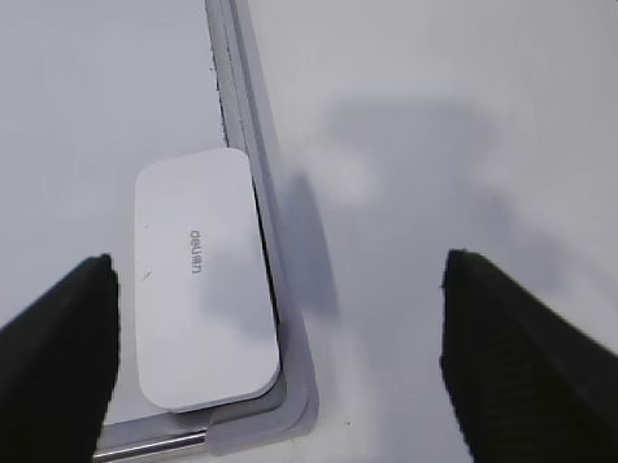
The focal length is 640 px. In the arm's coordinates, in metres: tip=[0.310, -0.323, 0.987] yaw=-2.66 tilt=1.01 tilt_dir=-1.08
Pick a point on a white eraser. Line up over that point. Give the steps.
White eraser: pixel (200, 276)
Going straight down, the gripper lands at: (276, 457)
Gap right in the image ≈ -0.034 m
Gap up in the image ≈ 0.071 m
Image right, in the arm's axes = (cos(yaw), sin(yaw)) = (cos(-2.66), sin(-2.66)) = (-0.886, -0.463)
Image up, in the arm's axes = (-sin(yaw), cos(yaw)) = (0.463, -0.886)
Move = gap right * image right + gap up * image up = -0.034 * (-0.886, -0.463) + 0.071 * (0.463, -0.886) = (0.063, -0.047) m
Target = tip + move = (0.310, -0.323) + (0.063, -0.047) = (0.373, -0.370) m
Length of the move = sqrt(0.063^2 + (-0.047)^2) = 0.079 m
Lined up before moving (within 0.02 m)? 0.079 >= 0.02, so no
